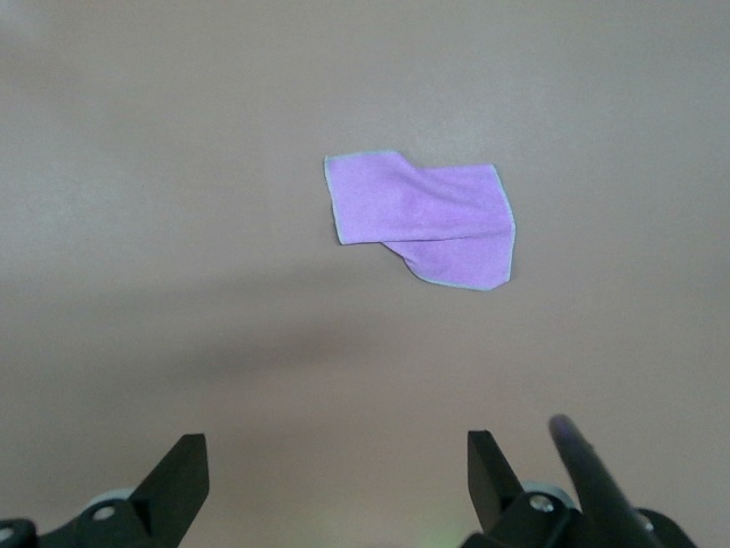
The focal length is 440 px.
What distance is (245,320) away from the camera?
0.624m

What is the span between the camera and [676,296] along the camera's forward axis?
2.011 feet

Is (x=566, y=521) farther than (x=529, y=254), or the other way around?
(x=529, y=254)

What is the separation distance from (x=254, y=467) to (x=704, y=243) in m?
0.716

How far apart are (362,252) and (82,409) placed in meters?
0.474

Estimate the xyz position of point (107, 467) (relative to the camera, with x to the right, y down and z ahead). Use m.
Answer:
(-0.393, 0.289, 0.660)

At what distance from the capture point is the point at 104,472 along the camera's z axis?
0.661m

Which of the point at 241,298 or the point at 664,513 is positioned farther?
the point at 664,513

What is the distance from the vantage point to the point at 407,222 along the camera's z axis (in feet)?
1.956

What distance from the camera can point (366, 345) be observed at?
24.74 inches

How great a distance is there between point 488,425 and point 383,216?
1.120ft

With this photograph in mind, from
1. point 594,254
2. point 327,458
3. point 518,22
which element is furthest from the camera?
point 327,458

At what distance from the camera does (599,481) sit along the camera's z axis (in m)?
0.120

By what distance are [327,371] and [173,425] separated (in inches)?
9.63

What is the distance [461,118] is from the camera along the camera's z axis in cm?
57.9

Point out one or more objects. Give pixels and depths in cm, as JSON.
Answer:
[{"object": "towel", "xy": [426, 216], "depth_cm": 59.5}]

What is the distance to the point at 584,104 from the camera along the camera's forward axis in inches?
22.61

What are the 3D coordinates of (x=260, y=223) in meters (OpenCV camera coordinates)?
(-0.146, -0.072, 0.603)
